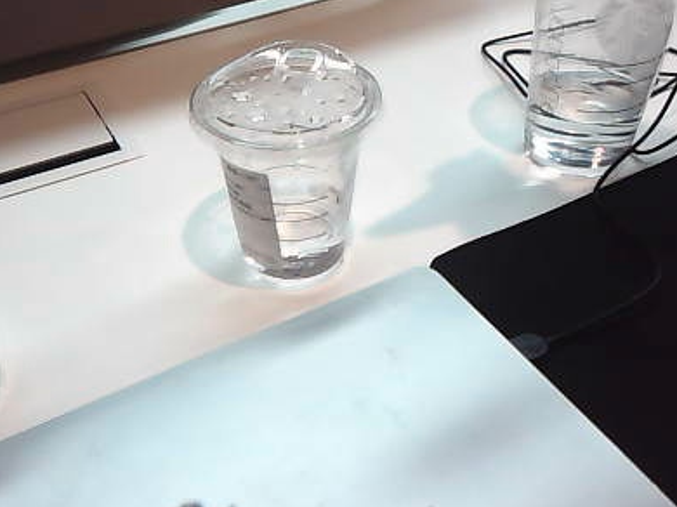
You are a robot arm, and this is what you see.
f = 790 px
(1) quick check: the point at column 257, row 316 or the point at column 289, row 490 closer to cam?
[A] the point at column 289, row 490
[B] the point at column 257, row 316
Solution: [A] the point at column 289, row 490
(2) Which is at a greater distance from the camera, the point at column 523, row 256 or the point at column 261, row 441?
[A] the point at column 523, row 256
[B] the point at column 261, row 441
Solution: [A] the point at column 523, row 256
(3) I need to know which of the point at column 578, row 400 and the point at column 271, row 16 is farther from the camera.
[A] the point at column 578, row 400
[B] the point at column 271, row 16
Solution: [B] the point at column 271, row 16
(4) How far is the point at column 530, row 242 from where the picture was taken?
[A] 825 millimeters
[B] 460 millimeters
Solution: [B] 460 millimeters
